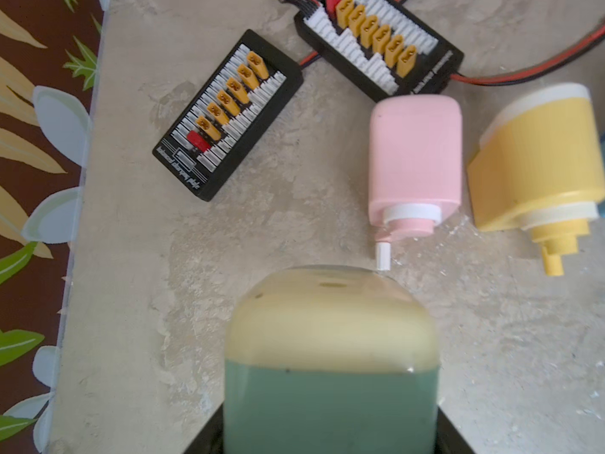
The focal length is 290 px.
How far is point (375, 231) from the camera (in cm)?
24.1
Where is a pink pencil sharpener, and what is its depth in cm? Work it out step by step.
Position in the image: (414, 176)
Endpoints: (369, 182), (462, 182)
Size in pixels = 462 - 369 = 93 px
True size ≈ 5.3 cm
Depth = focal length · true size / size in pixels = 290 · 5.3 / 93 = 16.5 cm
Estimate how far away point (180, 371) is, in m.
0.25
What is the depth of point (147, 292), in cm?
26.8
